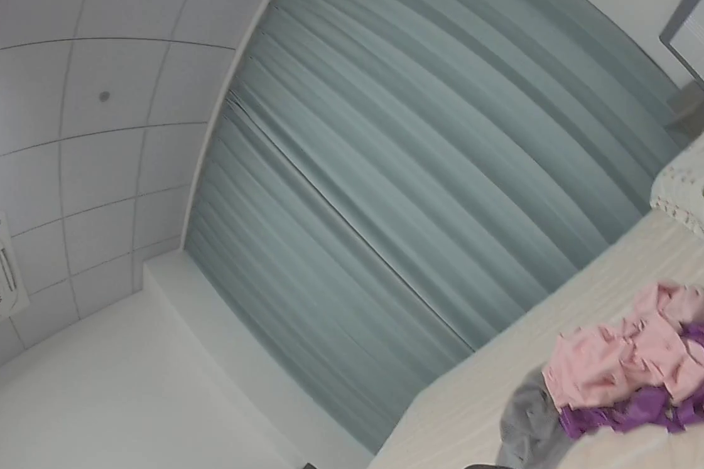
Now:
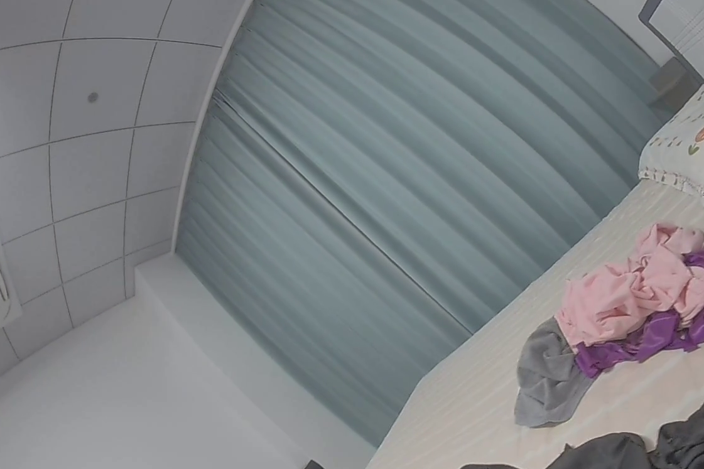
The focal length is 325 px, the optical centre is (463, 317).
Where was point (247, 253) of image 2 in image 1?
[254, 255]
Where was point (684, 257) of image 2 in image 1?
[683, 327]
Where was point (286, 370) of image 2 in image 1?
[288, 372]
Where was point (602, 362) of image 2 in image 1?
[587, 424]
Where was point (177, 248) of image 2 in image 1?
[186, 245]
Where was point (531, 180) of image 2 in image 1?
[540, 200]
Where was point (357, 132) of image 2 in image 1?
[366, 142]
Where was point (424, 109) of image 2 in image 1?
[434, 122]
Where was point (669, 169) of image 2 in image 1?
[681, 205]
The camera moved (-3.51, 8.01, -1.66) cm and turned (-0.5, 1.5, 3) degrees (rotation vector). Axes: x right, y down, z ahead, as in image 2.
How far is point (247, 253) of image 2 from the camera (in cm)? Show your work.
In image 1: (254, 255)
Lens distortion: too large to triangulate
Estimated depth ≈ 221.9 cm
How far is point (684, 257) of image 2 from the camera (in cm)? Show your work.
In image 1: (683, 327)
Lens distortion: too large to triangulate
Estimated depth ≈ 40.4 cm
